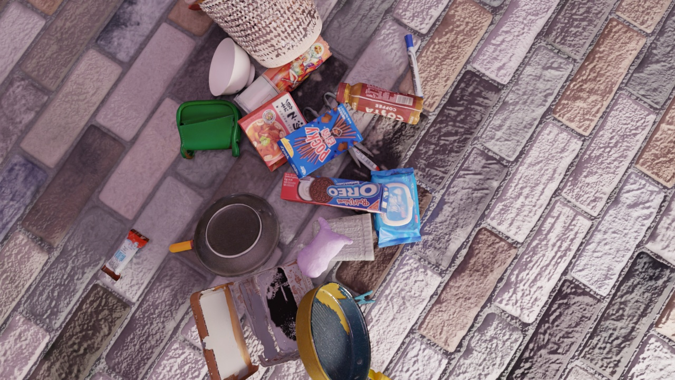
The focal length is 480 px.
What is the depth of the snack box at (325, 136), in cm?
94.9
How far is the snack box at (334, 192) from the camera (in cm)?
95.1
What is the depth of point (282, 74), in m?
0.957
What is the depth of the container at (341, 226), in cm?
95.4
